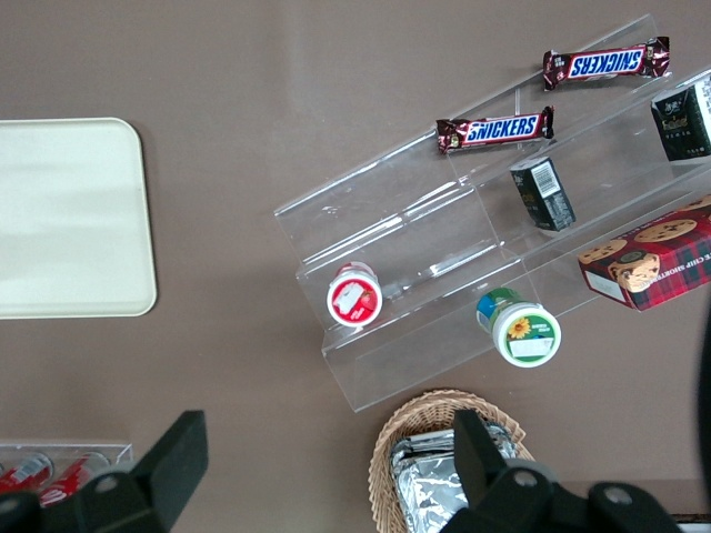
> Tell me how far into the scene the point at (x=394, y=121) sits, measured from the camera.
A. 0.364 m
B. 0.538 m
B.
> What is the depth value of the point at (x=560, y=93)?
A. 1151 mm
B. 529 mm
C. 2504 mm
B.
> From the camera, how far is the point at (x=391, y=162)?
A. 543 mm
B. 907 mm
A.
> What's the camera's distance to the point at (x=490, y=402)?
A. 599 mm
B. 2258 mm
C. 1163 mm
A.
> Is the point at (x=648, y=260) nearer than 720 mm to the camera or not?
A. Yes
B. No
A.
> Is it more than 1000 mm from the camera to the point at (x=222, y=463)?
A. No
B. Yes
A.
